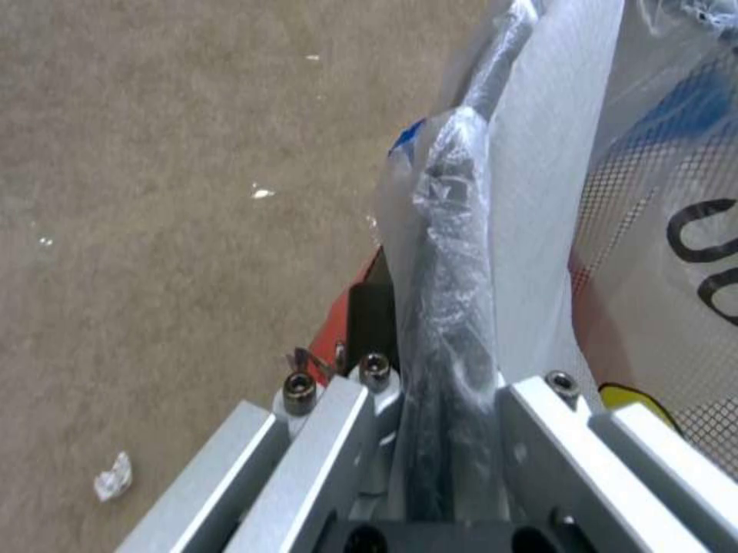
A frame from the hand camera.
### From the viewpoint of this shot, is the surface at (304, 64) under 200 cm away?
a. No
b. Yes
b

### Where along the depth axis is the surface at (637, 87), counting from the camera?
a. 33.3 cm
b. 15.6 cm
b

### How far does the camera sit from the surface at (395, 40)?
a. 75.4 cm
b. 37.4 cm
a

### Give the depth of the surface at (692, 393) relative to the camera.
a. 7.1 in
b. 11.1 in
a

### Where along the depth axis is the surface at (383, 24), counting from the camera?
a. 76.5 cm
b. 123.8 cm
a

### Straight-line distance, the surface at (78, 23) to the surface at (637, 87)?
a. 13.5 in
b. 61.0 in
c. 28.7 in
c

